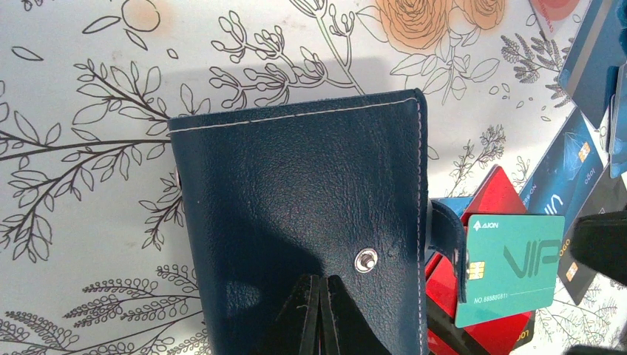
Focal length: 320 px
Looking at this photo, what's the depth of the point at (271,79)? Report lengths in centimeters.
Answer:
10.2 centimeters.
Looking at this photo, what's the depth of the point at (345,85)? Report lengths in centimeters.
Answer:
11.4 centimeters.
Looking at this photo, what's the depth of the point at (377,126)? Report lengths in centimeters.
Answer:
9.5 centimeters.
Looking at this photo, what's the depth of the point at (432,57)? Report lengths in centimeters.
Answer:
12.9 centimeters.
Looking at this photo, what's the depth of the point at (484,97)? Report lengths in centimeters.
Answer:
14.6 centimeters.
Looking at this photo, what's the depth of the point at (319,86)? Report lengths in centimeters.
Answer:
11.0 centimeters.
